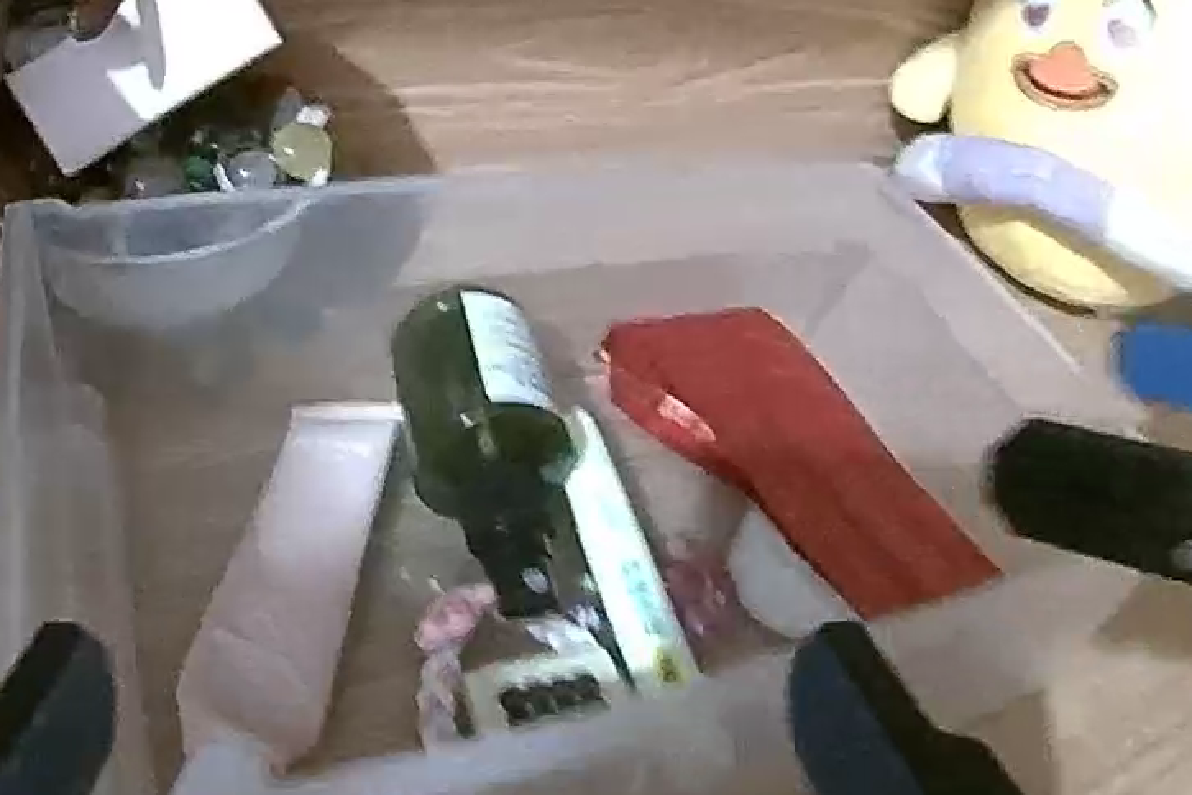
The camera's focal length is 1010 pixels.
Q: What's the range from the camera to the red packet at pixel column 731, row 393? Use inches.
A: 11 in.
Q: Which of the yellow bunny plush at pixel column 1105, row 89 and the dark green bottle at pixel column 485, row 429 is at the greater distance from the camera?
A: The yellow bunny plush.
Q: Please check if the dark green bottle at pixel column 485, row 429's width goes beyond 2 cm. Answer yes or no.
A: Yes.
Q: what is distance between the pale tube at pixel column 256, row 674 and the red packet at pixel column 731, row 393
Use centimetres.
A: 15 cm.
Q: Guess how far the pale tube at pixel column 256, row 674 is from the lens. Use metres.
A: 0.21 m.
